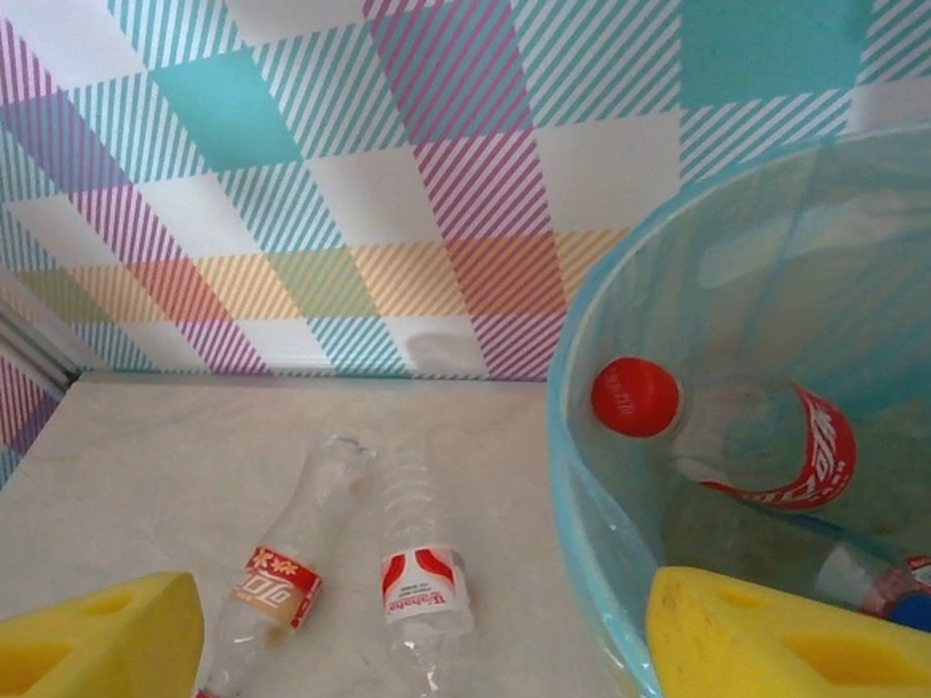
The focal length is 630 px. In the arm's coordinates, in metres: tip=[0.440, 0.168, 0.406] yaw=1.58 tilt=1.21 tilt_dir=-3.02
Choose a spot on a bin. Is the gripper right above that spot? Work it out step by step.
Bin: at (596, 510)
Going straight down, the gripper lands: below the picture
Gap right in the picture ≈ 0.030 m
Gap up in the picture ≈ 0.057 m
Picture right, in the arm's axes = (cos(yaw), sin(yaw)) = (cos(1.58), sin(1.58)) = (-0.009, 1.000)
Picture up, in the arm's axes = (-sin(yaw), cos(yaw)) = (-1.000, -0.009)
Move = gap right * picture right + gap up * picture up = 0.030 * (-0.009, 1.000) + 0.057 * (-1.000, -0.009) = (-0.057, 0.029) m
New position = tip + move = (0.440, 0.168) + (-0.057, 0.029) = (0.383, 0.197) m
Distance to move = sqrt((-0.057)^2 + 0.029^2) = 0.064 m
Lined up (within 0.02 m)? 0.064 >= 0.02, so no
